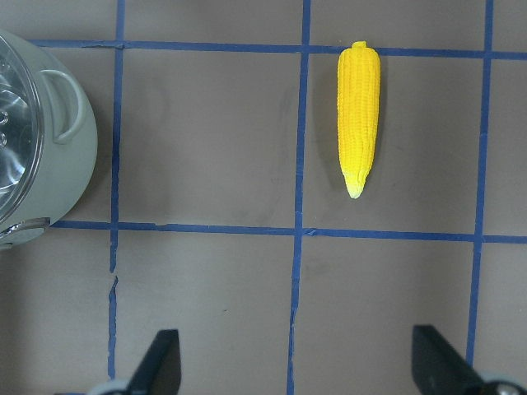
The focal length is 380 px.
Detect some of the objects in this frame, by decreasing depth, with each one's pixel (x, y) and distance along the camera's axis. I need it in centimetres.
yellow toy corn: [358, 67]; 45.2 cm
white pot with lid: [48, 139]; 37.7 cm

